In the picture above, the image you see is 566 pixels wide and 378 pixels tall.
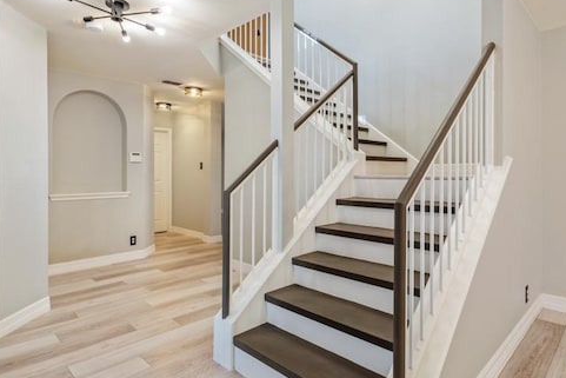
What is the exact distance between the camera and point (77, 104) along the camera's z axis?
4559 millimetres

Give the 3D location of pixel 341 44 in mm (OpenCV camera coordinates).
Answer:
(772, -1888, 4498)

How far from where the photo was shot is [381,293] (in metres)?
2.05

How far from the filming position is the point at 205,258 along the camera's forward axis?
4950 millimetres

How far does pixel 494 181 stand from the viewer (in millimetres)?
2138

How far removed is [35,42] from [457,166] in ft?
11.3

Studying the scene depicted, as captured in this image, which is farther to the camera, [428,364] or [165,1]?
[165,1]

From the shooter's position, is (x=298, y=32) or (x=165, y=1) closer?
(x=165, y=1)

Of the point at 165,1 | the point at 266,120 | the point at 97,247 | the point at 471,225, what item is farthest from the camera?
the point at 97,247

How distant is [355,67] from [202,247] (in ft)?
11.9

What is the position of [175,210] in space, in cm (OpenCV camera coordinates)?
(-203, 39, 683)

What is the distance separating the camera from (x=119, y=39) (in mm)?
3351

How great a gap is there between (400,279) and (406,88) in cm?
305

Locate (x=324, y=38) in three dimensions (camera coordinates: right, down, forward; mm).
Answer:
(568, -2059, 4720)

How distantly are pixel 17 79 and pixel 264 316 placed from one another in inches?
105

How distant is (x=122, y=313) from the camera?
313 cm

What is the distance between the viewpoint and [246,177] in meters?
2.26

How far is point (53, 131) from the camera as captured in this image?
4.38 metres

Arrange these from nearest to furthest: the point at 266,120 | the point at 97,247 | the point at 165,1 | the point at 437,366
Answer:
1. the point at 437,366
2. the point at 165,1
3. the point at 266,120
4. the point at 97,247

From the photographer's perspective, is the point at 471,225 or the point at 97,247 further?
the point at 97,247

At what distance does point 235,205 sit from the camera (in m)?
4.20

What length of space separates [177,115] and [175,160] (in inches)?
33.6

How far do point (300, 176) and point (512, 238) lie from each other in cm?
176
